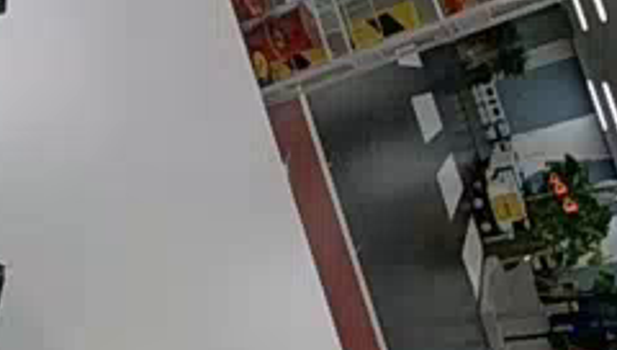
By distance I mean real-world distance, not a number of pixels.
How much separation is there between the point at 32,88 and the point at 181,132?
0.431ft

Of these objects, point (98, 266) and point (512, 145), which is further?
point (512, 145)

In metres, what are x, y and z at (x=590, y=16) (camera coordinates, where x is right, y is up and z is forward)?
(4.500, 2.586, 9.651)

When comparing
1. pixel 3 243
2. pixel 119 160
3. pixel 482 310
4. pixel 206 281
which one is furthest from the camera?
pixel 482 310

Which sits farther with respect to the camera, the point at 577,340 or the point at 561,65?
the point at 561,65

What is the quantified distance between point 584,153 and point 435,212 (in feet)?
17.394

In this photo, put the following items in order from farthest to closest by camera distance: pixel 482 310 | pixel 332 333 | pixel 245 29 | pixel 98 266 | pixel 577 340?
pixel 577 340 → pixel 482 310 → pixel 245 29 → pixel 332 333 → pixel 98 266

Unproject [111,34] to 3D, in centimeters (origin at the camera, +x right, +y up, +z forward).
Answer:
(-12.5, 8.9, 33.5)

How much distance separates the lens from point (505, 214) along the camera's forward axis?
28.856 feet

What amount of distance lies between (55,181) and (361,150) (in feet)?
12.473

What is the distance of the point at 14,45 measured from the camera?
0.257m

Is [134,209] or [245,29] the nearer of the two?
[134,209]

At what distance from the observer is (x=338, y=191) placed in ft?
10.898

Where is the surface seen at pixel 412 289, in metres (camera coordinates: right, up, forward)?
(0.727, -0.820, 4.252)

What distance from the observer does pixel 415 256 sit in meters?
4.616

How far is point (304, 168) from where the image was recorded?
293.0cm

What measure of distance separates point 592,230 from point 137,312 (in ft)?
31.050

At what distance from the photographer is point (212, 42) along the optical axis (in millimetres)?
465

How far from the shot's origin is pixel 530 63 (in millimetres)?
10155

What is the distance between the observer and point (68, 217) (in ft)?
0.870

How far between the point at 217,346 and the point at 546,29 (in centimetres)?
1075.6

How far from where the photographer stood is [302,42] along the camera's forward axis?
4.999 ft

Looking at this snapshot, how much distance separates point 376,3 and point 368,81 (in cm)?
277.8
